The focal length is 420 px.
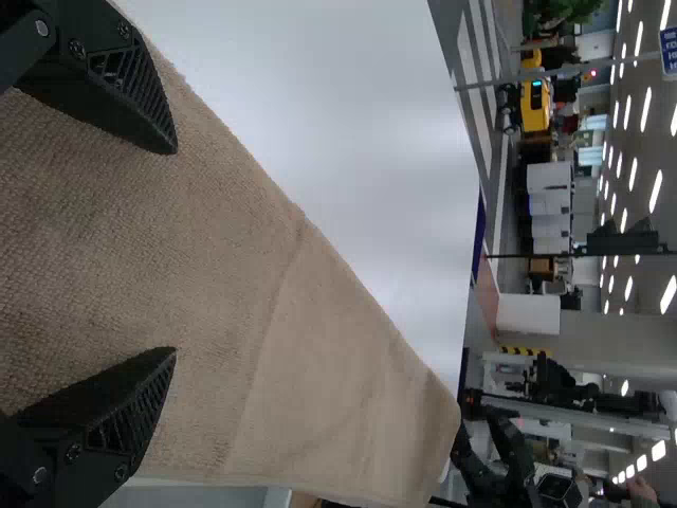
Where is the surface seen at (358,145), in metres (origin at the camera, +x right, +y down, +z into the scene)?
(0.019, -0.099, 0.393)

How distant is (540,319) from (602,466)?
2.805 meters

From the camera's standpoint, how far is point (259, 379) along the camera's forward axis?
0.248 m

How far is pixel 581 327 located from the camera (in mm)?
6106

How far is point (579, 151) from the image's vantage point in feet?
25.368

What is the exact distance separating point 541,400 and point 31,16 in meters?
3.777

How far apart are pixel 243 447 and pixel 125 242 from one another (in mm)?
137

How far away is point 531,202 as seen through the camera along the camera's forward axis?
7758mm

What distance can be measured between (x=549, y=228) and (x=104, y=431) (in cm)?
869.1

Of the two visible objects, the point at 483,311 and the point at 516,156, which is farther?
the point at 516,156

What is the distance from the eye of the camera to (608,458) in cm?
667.9

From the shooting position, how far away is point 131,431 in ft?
0.469

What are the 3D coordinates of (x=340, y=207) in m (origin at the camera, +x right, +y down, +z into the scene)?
(0.002, -0.037, 0.365)

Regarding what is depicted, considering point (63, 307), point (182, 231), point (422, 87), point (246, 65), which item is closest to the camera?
point (63, 307)

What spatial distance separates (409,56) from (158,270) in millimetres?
441

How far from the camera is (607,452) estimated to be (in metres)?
6.717

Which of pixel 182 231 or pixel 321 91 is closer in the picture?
pixel 182 231

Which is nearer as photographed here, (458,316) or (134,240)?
(134,240)

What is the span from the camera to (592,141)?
7597 mm

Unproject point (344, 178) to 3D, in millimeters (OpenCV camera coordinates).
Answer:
(6, -64, 371)

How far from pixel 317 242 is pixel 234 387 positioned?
114 mm

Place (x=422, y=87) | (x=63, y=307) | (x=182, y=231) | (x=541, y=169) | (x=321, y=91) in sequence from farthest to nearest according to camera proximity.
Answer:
(x=541, y=169) → (x=422, y=87) → (x=321, y=91) → (x=182, y=231) → (x=63, y=307)

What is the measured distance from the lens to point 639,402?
2763 mm
